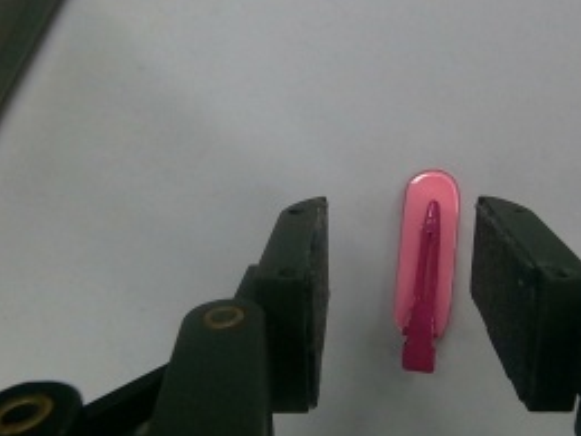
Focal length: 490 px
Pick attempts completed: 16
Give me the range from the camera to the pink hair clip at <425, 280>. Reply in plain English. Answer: 127 millimeters from the camera.
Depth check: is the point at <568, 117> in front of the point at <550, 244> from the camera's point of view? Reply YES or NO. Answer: NO.
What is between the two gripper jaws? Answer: A pink clip is between the two gripper jaws.
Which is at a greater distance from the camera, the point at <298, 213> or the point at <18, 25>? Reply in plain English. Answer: The farther one is the point at <18, 25>.
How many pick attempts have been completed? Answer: 16 pick attempts
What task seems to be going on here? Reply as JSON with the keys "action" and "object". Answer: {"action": "grasp", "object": "pink clip"}
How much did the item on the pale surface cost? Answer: Can't tell from the photo.
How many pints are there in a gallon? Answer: There are 8 pints in a gallon.
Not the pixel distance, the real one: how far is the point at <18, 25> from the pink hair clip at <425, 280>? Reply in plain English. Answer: That's roughly 135 millimeters.
